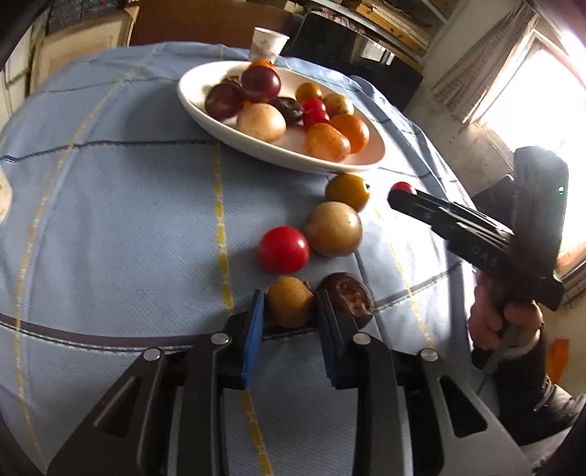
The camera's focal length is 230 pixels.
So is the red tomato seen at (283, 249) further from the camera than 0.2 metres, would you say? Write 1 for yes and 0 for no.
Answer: 0
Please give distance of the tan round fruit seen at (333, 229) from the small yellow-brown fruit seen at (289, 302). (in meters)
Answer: 0.059 metres
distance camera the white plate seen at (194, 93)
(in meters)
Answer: 0.190 metres
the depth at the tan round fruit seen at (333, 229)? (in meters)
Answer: 0.148 metres
